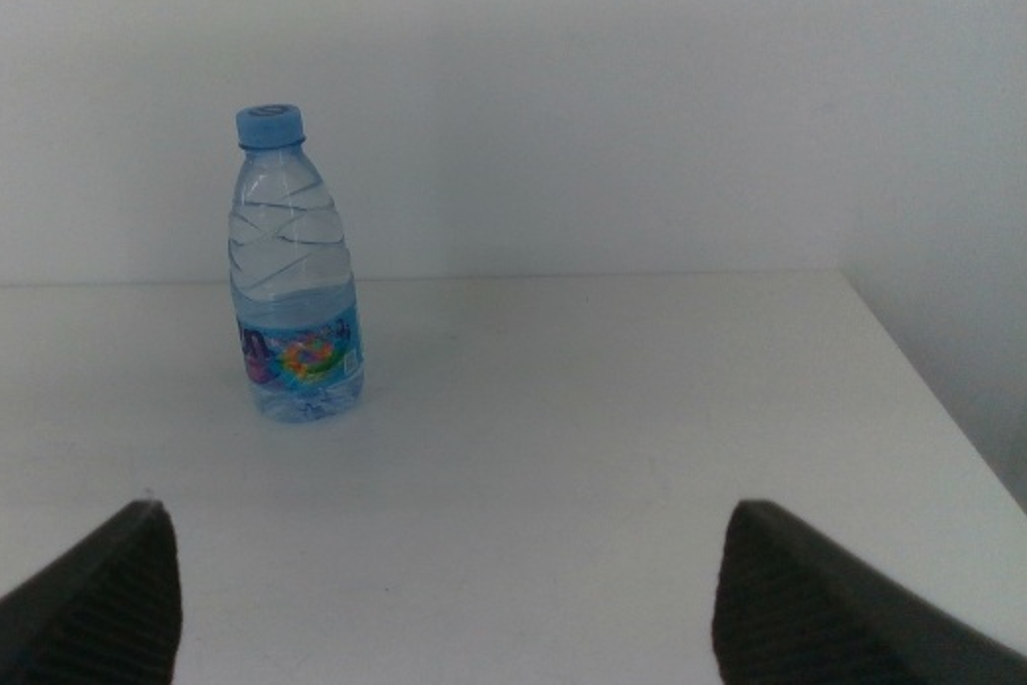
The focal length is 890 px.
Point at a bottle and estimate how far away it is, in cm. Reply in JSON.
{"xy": [294, 294], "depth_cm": 45.1}
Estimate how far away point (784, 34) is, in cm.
55.7
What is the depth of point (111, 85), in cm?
61.4
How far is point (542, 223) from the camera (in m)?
0.63
